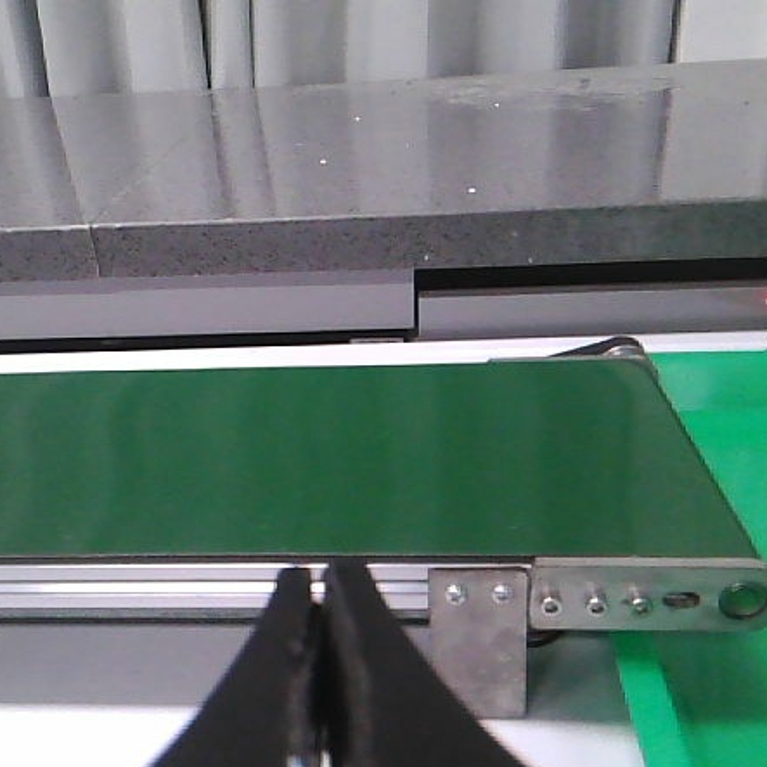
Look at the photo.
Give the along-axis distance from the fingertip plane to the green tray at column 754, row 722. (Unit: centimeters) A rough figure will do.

15

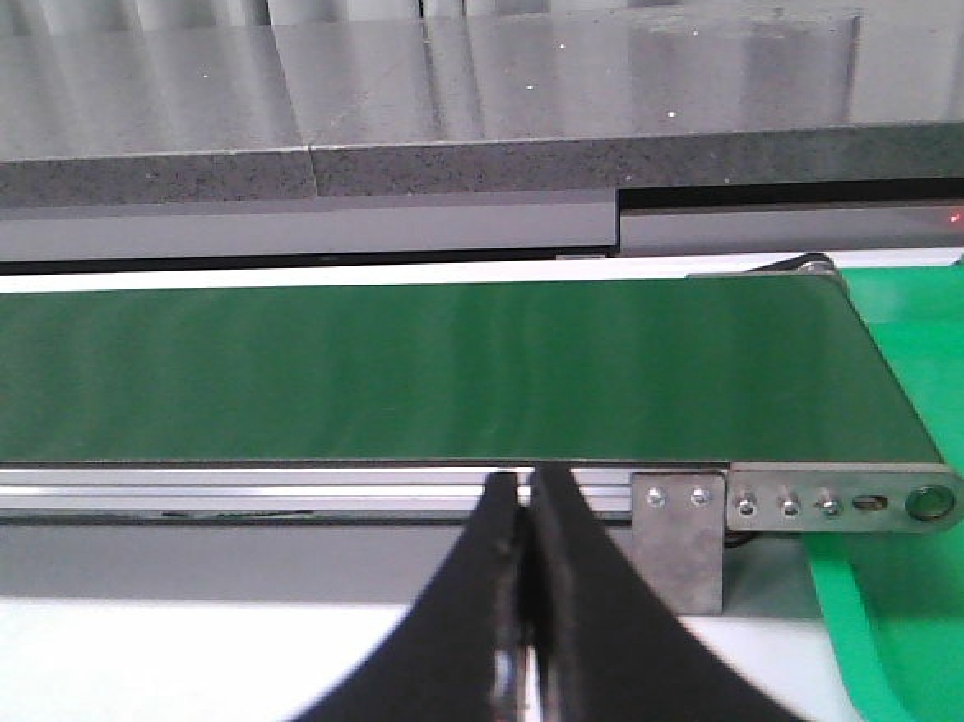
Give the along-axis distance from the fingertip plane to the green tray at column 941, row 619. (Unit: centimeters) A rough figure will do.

15

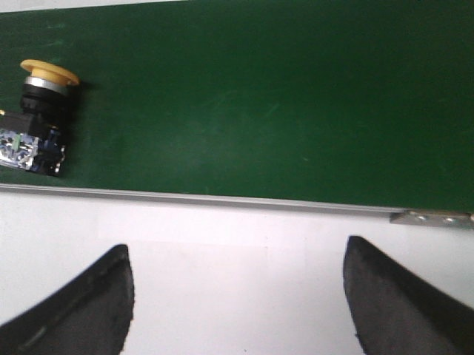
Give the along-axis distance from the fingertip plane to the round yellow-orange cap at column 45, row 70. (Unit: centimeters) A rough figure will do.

17

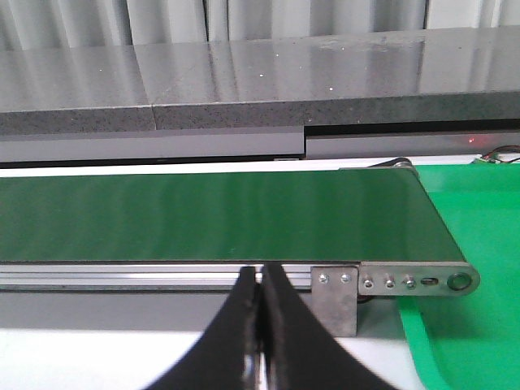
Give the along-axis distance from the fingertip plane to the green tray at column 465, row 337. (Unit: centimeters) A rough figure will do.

15

